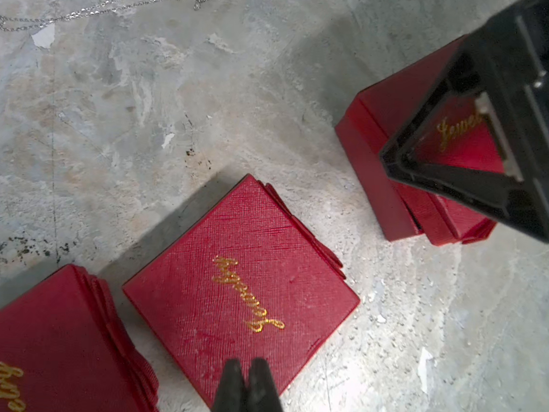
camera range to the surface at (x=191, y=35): 22.4 cm
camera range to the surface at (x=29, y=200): 17.9 cm
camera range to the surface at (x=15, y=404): 13.0 cm
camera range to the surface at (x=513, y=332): 22.1 cm
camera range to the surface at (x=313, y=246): 17.3 cm
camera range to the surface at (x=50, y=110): 19.3 cm
